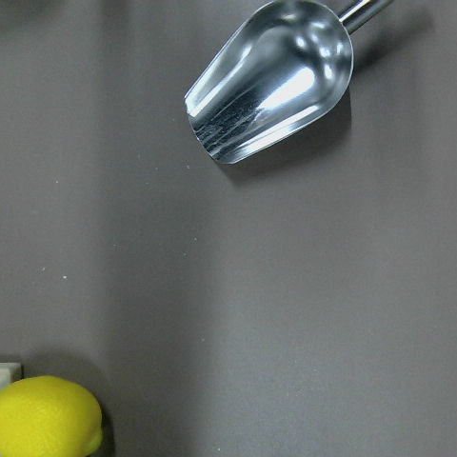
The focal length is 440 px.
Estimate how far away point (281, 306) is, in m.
0.376
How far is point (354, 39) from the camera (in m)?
0.376
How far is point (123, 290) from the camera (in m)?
0.378
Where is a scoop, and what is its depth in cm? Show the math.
Location: (269, 82)
Edges: (244, 23), (330, 109)
Apparent size = sqrt((330 - 244)**2 + (109 - 23)**2) = 122 px
Real size ~ 9.4 cm
Depth = focal length * real size / apparent size = 440 * 9.4 / 122 = 33.9 cm
